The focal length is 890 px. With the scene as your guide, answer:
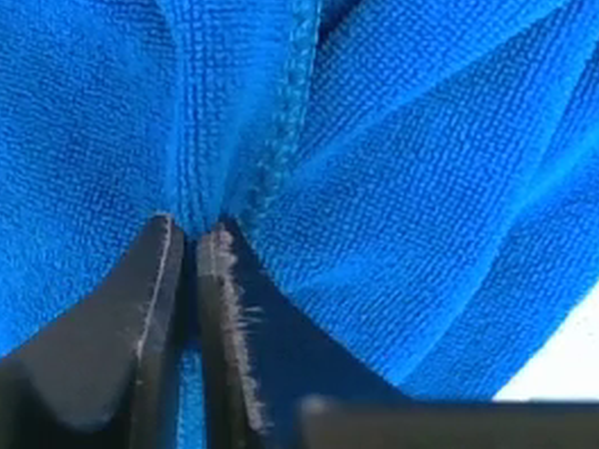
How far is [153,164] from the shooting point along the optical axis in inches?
6.21

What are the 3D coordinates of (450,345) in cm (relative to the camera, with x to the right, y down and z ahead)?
(2.9, 2.3, 18.2)

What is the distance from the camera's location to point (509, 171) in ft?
0.515

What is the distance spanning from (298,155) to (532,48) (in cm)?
4.2

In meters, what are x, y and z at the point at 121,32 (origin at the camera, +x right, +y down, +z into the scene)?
(-0.031, -0.034, 0.153)

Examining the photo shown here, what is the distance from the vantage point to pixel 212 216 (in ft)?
0.479

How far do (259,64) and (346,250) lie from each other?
3.8cm

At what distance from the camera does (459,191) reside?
0.156 meters

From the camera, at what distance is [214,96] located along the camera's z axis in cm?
14.1

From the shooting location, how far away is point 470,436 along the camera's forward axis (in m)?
0.035

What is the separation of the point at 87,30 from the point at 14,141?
1.00 inches

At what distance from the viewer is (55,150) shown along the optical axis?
16.1 cm

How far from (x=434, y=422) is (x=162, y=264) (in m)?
0.087

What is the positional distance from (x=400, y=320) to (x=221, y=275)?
0.189 feet

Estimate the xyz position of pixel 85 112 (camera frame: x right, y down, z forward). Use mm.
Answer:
(-39, -21, 159)

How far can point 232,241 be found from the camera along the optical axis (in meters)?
0.131

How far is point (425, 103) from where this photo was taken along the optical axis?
151mm

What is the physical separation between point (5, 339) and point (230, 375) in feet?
0.331

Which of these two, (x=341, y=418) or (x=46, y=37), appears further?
(x=46, y=37)

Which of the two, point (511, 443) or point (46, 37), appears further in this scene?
point (46, 37)
